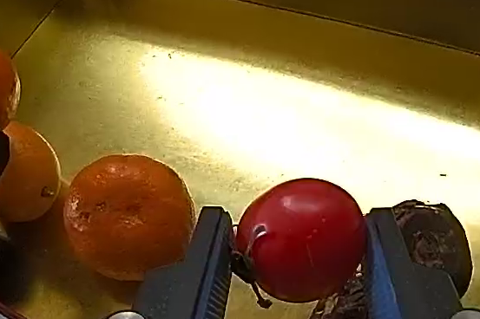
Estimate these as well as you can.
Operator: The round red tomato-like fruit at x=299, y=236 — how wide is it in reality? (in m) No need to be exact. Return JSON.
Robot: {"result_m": 0.03}
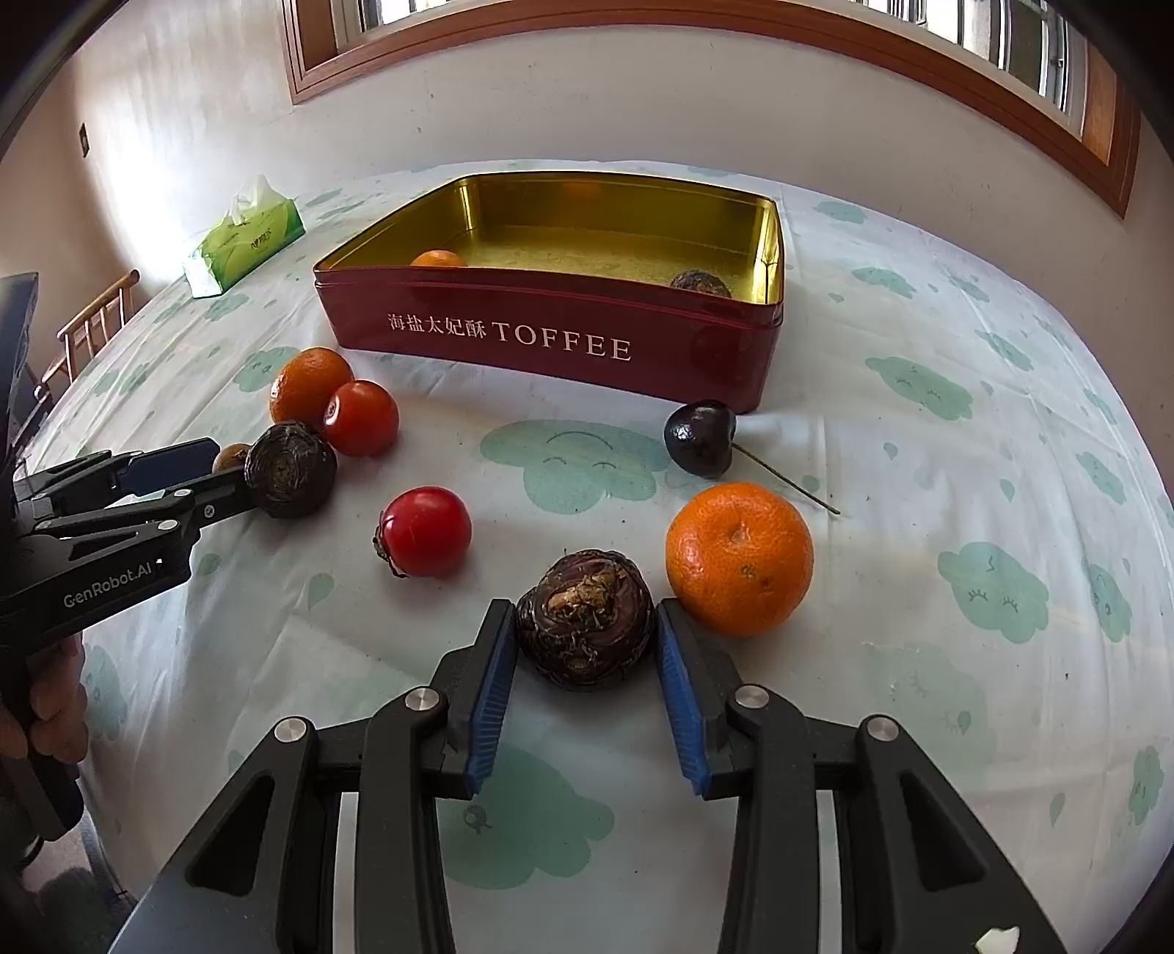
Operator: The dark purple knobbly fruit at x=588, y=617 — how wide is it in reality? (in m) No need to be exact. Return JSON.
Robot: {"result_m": 0.04}
